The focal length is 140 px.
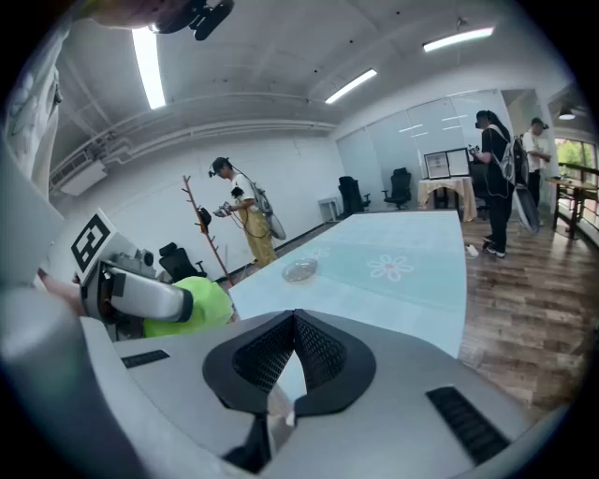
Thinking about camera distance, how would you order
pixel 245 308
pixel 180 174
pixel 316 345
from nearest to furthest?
pixel 316 345, pixel 245 308, pixel 180 174

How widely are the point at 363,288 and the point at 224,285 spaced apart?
9.502 ft

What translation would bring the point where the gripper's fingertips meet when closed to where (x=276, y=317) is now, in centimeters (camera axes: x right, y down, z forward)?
(-0.9, 0.2, -1.5)

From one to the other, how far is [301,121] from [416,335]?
3.88 m

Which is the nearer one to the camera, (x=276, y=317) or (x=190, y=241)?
(x=276, y=317)

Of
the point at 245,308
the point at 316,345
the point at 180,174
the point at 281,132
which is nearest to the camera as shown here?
the point at 316,345

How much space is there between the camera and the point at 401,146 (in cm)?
269.2

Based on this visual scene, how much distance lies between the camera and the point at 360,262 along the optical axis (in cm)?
54.5

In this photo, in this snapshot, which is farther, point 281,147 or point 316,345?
point 281,147

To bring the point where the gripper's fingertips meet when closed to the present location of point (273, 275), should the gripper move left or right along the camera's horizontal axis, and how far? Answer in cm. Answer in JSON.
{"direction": "left", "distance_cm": 11.7}

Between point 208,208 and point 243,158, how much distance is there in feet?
4.38

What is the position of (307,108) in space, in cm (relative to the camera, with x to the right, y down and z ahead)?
(21.6, -334.1, 285.1)

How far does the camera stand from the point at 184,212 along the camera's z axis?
93.27 inches

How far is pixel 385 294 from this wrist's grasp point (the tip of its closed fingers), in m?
0.36

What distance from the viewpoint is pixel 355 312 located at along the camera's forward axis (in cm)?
32.9

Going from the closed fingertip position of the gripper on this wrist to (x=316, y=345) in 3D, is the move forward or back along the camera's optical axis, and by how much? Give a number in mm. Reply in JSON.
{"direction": "back", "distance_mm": 33}

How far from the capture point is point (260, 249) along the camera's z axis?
1.74m

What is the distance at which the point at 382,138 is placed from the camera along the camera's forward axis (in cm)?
298.0

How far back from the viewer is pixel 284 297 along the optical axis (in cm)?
49.3

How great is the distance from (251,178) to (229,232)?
128.2 cm

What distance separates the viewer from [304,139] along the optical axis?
3.35m

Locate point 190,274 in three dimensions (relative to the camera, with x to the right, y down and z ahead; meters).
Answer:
(-2.004, 0.666, 2.199)

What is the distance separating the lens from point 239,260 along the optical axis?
2.96 meters

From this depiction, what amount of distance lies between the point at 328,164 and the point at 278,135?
5.201 ft

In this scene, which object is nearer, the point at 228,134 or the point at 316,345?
the point at 316,345

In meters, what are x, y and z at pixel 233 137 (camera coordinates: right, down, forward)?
(-1.472, -2.289, 2.615)

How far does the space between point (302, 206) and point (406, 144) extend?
10.069ft
